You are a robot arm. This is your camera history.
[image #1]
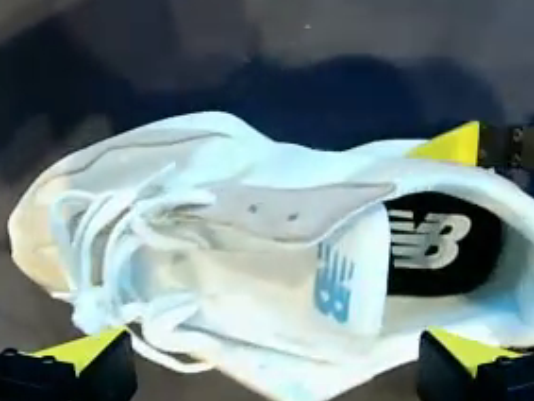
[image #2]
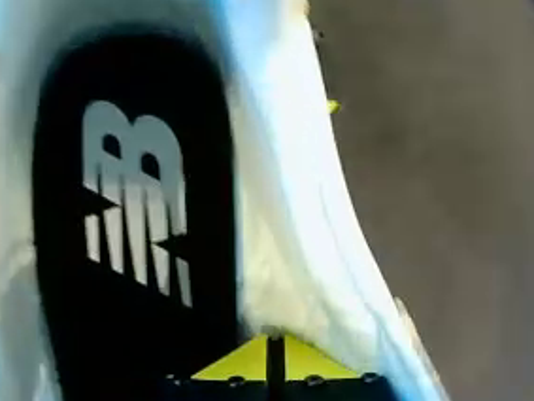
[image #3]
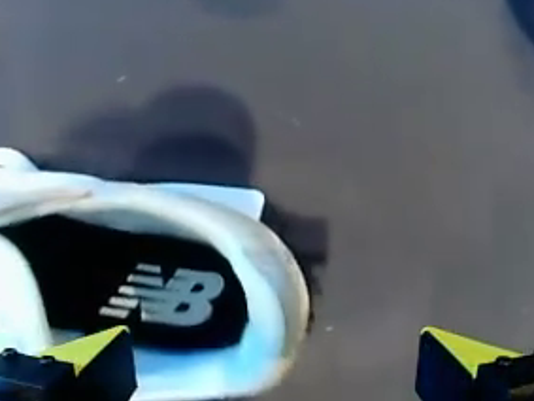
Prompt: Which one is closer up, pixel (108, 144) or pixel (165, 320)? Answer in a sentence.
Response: Weighing pixel (108, 144) against pixel (165, 320) for camera distance, the nearer is pixel (165, 320).

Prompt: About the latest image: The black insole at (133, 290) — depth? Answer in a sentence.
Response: The range from the camera to the black insole at (133, 290) is 18.7 cm.

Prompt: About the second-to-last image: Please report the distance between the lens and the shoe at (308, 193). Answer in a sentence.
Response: The camera depth at the shoe at (308, 193) is 7.5 cm.

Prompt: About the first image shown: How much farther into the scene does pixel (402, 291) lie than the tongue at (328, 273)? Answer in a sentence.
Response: Relative to the camera, pixel (402, 291) is deeper than the tongue at (328, 273) by 6.0 cm.

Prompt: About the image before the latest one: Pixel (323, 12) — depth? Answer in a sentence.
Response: Pixel (323, 12) sits 17.6 cm from the camera.

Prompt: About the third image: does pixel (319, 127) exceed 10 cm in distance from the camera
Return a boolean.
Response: true

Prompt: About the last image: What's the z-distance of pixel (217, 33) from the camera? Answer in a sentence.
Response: In camera coordinates, pixel (217, 33) has a depth of 23.2 cm.

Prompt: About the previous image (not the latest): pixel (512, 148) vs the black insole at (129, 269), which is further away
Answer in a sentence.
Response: Comparing how far pixel (512, 148) and the black insole at (129, 269) are from the camera, the farther is pixel (512, 148).

